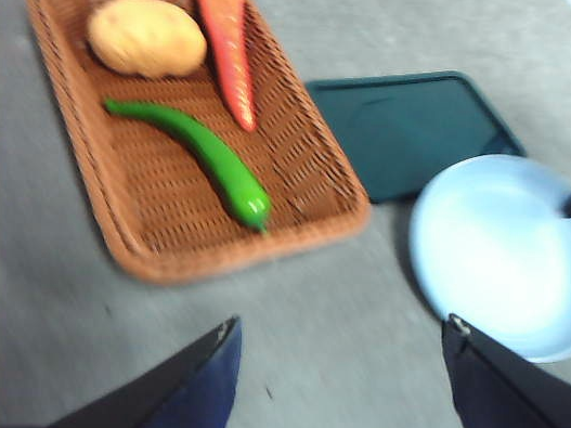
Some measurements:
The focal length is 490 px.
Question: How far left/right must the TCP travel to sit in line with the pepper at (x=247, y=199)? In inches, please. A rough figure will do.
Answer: About 3 inches left.

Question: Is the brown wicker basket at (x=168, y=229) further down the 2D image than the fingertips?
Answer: No.

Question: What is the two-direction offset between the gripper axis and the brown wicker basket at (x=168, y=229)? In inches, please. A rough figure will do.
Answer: Aligning the claw with the brown wicker basket at (x=168, y=229) in the gripper's frame takes 5 inches left and 2 inches down.

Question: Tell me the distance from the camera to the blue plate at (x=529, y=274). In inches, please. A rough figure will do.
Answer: I'd estimate 20 inches.

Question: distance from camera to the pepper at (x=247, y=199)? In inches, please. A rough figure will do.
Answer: The camera is 15 inches from the pepper at (x=247, y=199).

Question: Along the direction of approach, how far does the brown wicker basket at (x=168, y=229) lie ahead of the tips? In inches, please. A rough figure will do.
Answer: Still 9 inches.

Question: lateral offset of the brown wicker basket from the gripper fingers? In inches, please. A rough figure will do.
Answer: 5 inches left, approximately.

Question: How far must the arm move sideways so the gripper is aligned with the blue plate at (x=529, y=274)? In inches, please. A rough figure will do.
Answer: Close to 8 inches right.

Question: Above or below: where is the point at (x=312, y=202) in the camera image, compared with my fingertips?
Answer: The point at (x=312, y=202) appears above the fingertips in the camera image.

